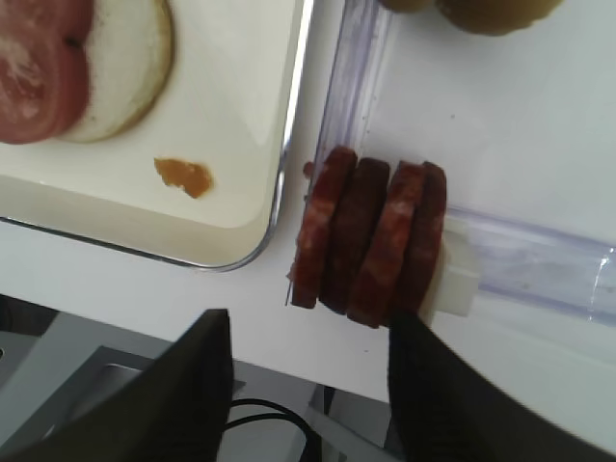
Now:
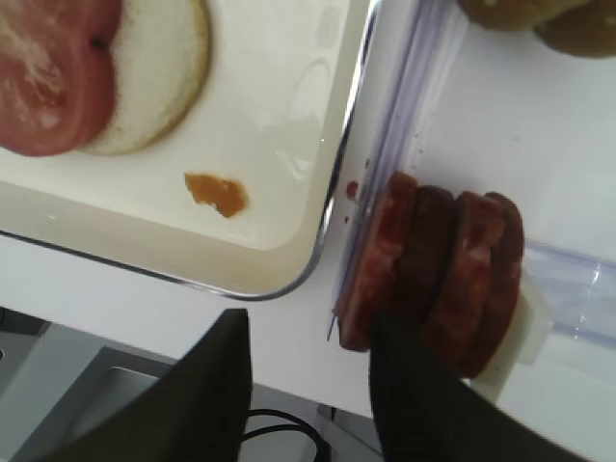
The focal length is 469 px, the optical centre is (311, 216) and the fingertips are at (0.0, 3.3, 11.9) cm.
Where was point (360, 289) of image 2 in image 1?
[299, 245]
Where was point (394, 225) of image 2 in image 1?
[328, 187]
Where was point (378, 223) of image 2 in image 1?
[314, 186]
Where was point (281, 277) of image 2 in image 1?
[243, 250]
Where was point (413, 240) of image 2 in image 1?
[346, 201]
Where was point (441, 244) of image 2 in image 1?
[370, 202]
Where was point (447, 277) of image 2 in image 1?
[376, 231]
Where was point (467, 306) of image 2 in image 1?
[389, 253]
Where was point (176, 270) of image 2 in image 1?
[152, 248]
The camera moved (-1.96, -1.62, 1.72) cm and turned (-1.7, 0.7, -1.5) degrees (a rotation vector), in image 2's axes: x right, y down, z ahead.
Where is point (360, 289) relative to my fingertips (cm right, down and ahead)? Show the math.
Same point in image 1: (299, 245)
Lens distortion: small
With the camera's turn undone = (299, 245) rotated by (1.7, -0.7, 1.5) degrees = (293, 231)
Disparity in x = 293 - 360 = -67 px
Pixels from centre = 293 - 311 = -18 px
Depth = (focal length * move right - pixels from centre * move ahead) / disparity = (469 * (-1.96) - (-18) * 1.72) / (-67) = (-919.24 - (-30.96)) / (-67) = -888.28 / (-67) = 13.3 cm
Right of the camera = (x - centre x) * depth / focal length = (360 - 311) * 13.3 / 469 = 1.4 cm
Down from the camera = (y - centre y) * depth / focal length = (289 - 216) * 13.3 / 469 = 2.1 cm
From the fingertips = (right, down, depth) - fingertips = (1.4, 2.1, 13.3) - (0.0, 3.3, 11.9) = (1.4, -1.2, 1.4) cm
Is that point where the fingertips would close? no
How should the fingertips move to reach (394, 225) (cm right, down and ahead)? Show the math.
Same point in image 1: (328, 187)
Lens distortion: small
With the camera's turn undone = (328, 187) rotated by (1.7, -0.7, 1.5) degrees = (323, 173)
Disparity in x = 323 - 394 = -71 px
Pixels from centre = 323 - 311 = 12 px
Depth = (focal length * move right - pixels from centre * move ahead) / disparity = (469 * (-1.96) - 12 * 1.72) / (-71) = (-919.24 - 20.64) / (-71) = -939.88 / (-71) = 13.2 cm
Right of the camera = (x - centre x) * depth / focal length = (394 - 311) * 13.2 / 469 = 2.3 cm
Down from the camera = (y - centre y) * depth / focal length = (225 - 216) * 13.2 / 469 = 0.3 cm
From the fingertips = (right, down, depth) - fingertips = (2.3, 0.3, 13.2) - (0.0, 3.3, 11.9) = (2.3, -3.0, 1.3) cm
Is that point where the fingertips would close? no
